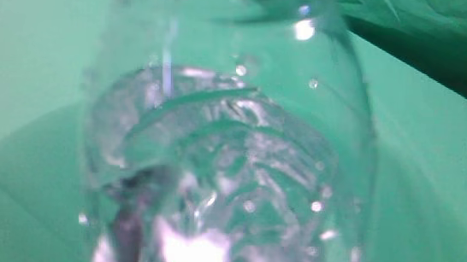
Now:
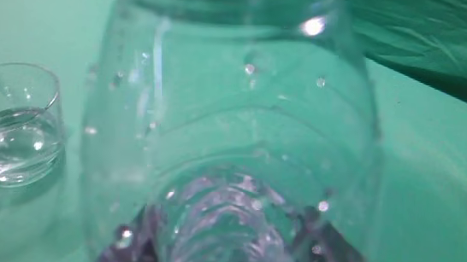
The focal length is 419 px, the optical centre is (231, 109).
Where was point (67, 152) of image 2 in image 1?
out of view
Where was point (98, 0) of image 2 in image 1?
out of view
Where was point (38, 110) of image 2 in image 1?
out of view
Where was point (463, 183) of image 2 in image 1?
[396, 152]
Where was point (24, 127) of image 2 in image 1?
out of view
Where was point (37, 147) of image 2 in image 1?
out of view
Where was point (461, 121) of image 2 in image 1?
[396, 81]
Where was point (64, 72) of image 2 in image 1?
out of view
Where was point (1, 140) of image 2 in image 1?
out of view
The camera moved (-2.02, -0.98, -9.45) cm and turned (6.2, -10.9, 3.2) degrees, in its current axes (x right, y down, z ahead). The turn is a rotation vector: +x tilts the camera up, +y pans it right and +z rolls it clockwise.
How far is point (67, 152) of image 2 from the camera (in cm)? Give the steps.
Same point in image 1: out of view, so can't triangulate
Estimated depth ~ 40.1 cm
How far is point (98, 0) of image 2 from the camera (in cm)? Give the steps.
Same point in image 1: out of view, so can't triangulate
Estimated depth ~ 64.0 cm
